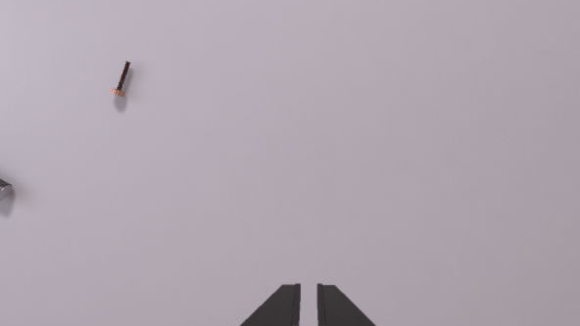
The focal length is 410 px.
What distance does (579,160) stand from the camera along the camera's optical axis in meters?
0.221

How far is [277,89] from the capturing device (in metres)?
0.222

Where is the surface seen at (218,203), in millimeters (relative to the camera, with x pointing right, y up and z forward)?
(-39, -22, 228)

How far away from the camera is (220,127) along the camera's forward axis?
0.738 ft

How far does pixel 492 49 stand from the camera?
217 millimetres

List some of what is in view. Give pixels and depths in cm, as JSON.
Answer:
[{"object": "bolt", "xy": [121, 81], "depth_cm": 22.0}]

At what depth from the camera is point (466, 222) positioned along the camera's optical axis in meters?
0.225

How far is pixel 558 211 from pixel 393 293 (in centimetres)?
10.1

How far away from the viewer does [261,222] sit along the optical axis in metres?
0.229

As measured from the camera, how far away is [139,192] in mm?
229

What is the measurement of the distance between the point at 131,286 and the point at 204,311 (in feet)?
0.142

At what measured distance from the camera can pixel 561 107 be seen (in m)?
0.219

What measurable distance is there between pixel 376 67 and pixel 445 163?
0.065 m

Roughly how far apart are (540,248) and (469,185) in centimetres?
5.3

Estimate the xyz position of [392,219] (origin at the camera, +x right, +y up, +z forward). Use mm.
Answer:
(57, -31, 226)
